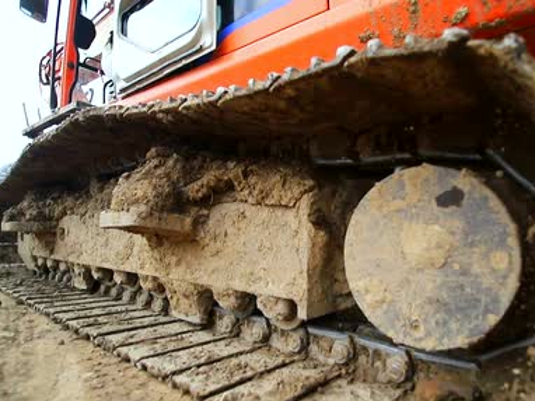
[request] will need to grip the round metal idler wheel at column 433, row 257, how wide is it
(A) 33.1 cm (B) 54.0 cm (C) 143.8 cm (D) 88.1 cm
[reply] B
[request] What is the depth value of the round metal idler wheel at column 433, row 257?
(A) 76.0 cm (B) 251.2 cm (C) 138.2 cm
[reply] C
